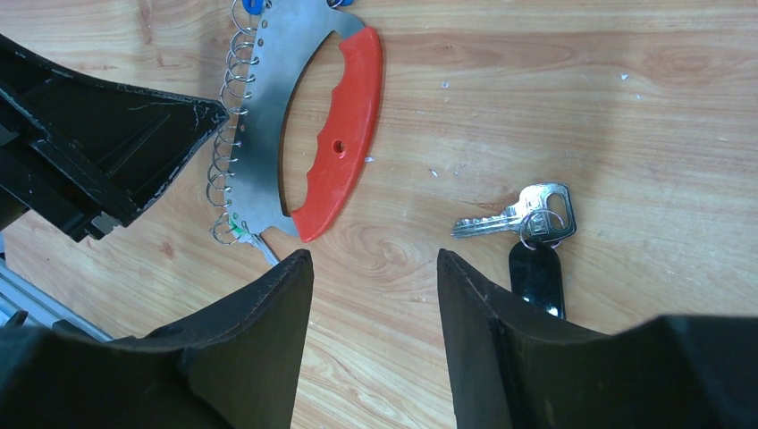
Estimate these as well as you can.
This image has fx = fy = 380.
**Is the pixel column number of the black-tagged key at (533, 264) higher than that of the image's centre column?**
Yes

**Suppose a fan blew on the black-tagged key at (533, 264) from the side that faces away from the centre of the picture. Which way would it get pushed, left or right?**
Left

